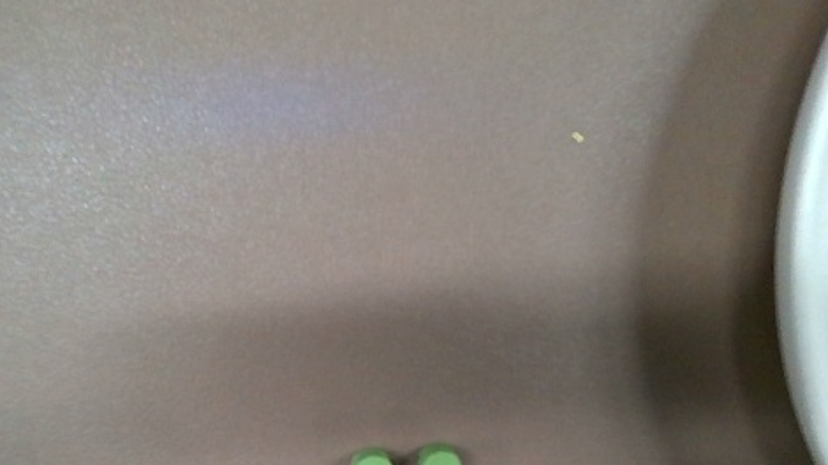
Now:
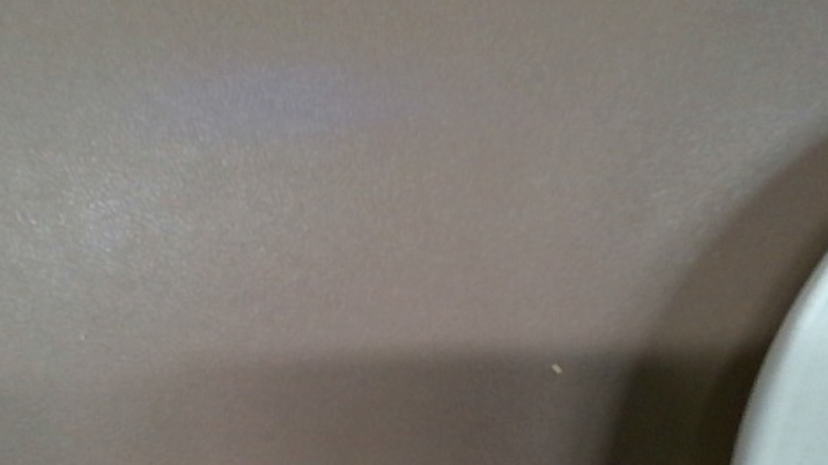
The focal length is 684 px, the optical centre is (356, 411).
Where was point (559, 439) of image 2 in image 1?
[587, 215]
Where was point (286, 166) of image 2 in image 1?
out of view
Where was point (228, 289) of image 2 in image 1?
[214, 84]
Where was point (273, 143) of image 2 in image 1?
out of view
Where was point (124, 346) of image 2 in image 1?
[109, 161]
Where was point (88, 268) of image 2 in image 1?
[59, 76]
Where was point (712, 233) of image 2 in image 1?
out of view
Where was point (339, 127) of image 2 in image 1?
out of view
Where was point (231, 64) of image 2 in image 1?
out of view
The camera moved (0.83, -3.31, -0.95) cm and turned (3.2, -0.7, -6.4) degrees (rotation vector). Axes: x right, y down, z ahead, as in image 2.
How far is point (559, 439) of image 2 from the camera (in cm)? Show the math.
Match in image 1: (587, 215)
Lens distortion: small
With the camera's turn undone = (587, 215) rotated by (-3.2, 0.7, 6.4) degrees = (611, 282)
Disparity in y = 282 - 439 = -157 px
Pixels from centre = 282 - 411 = -129 px
Depth = (focal length × move down - pixels from centre × move ahead) / disparity = (684 × (-3.31) - (-129) × (-0.95)) / (-157) = (-2264.04 - 122.55) / (-157) = -2386.59 / (-157) = 15.2 cm
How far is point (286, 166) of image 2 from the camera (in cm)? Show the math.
Match in image 1: out of view, so can't triangulate
Depth by eye ≈ 14.3 cm
